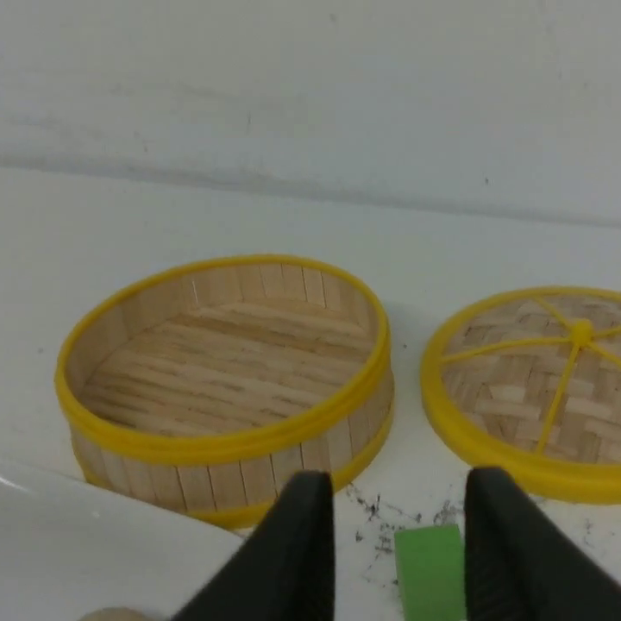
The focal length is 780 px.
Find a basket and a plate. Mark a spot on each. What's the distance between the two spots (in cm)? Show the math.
Basket: pixel (224, 386), depth ≈ 54.2 cm
Plate: pixel (17, 544), depth ≈ 46.2 cm
Difference across the image ≈ 13.7 cm
Depth difference = 54.2 - 46.2 = 8.0 cm
Straight-line distance = √(difference across the image² + depth difference²) = √(13.7² + 8.0²) = 15.9 cm
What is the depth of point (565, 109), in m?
0.717
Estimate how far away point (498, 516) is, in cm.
9.8
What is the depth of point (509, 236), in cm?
75.6
